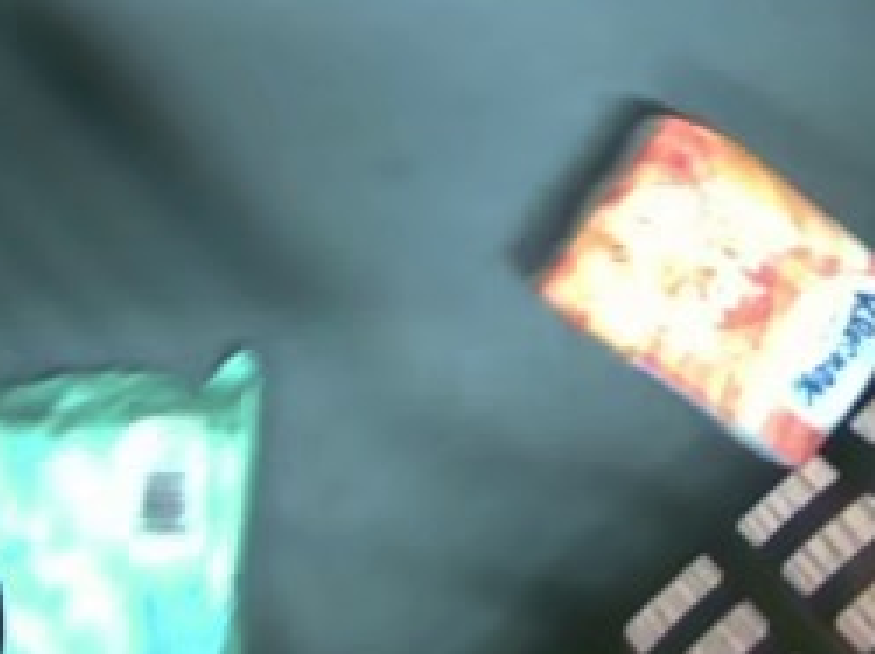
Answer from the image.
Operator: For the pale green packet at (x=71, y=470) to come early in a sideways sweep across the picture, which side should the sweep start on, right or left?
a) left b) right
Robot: a) left
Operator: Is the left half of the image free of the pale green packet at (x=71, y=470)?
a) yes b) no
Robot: b) no
